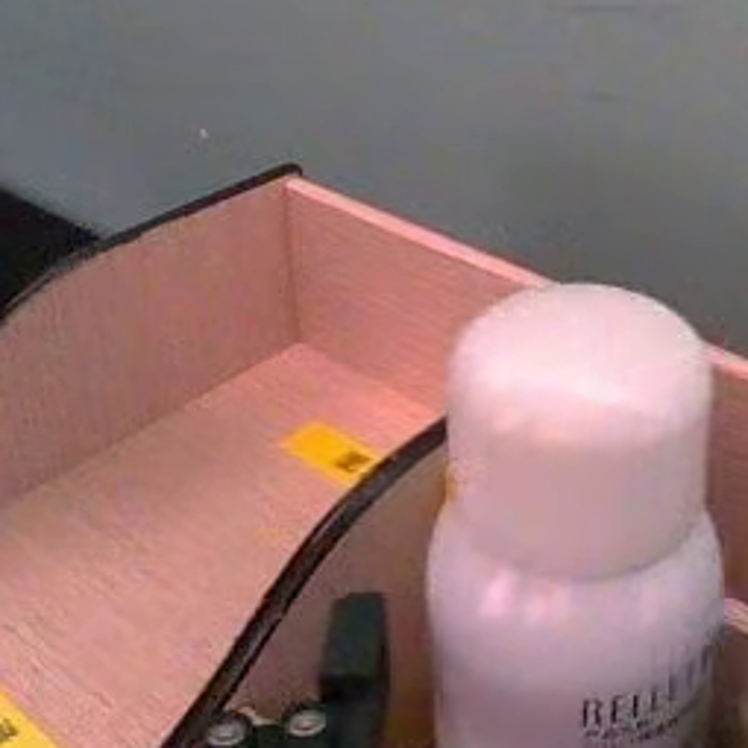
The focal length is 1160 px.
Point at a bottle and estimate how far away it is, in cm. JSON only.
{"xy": [573, 579], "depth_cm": 15.3}
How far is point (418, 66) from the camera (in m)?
0.404
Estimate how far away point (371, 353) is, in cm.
32.8
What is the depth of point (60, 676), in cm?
23.9
